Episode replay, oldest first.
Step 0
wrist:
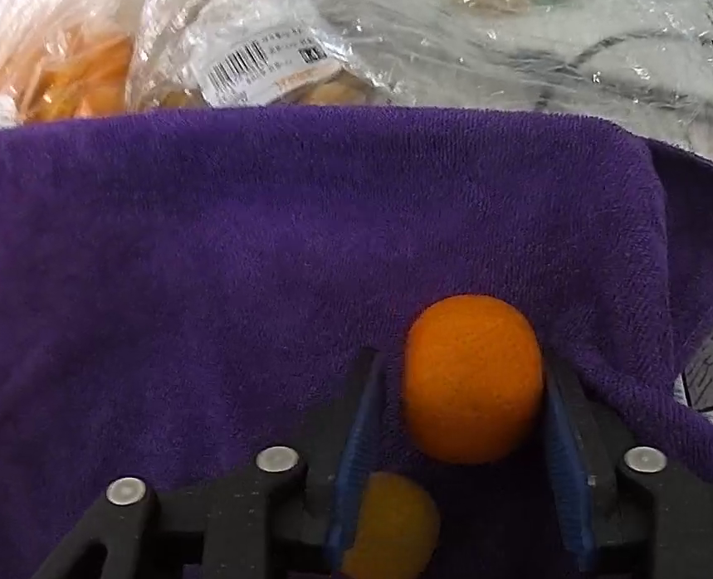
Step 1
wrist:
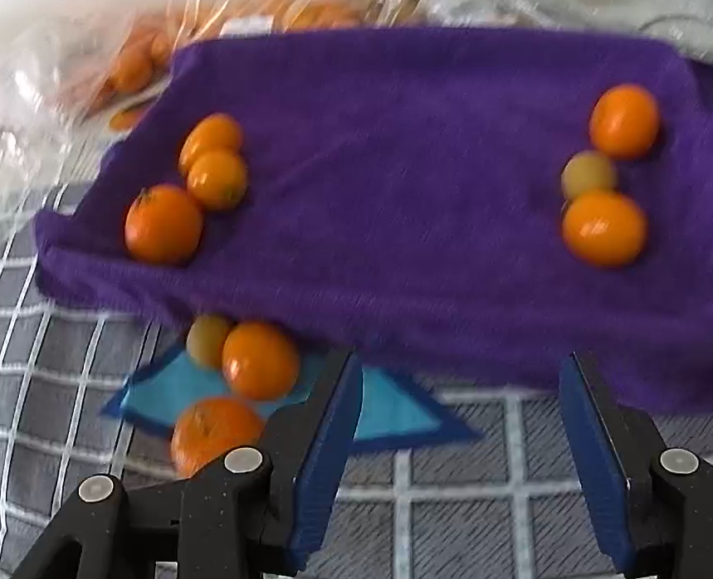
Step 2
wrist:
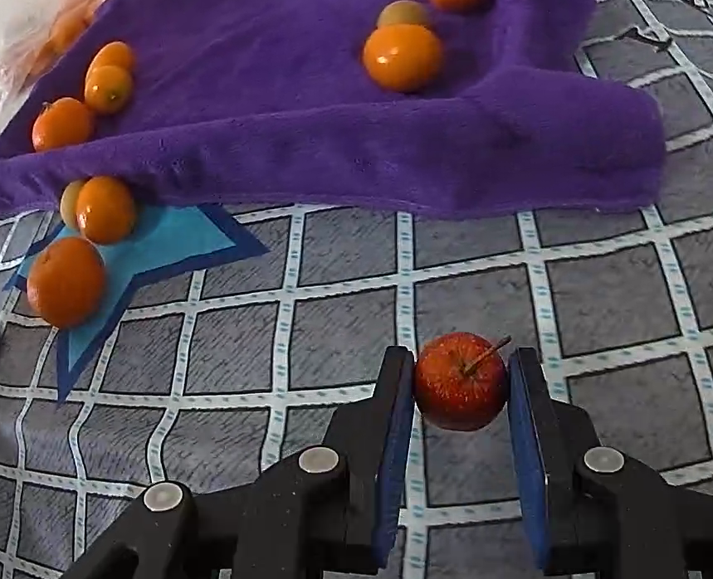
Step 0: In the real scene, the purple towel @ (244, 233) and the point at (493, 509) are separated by 11.7 centimeters, point to point.
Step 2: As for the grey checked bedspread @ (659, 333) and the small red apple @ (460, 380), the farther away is the grey checked bedspread.
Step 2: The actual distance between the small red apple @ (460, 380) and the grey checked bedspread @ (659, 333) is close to 6.7 centimeters.
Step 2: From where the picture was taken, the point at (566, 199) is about 15.7 centimeters away.
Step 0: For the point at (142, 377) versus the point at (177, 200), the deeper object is the point at (177, 200).
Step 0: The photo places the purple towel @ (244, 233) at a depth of 17.4 centimeters.
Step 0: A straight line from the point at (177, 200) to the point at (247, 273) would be 4.6 centimeters long.
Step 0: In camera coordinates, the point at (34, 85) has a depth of 21.8 centimeters.
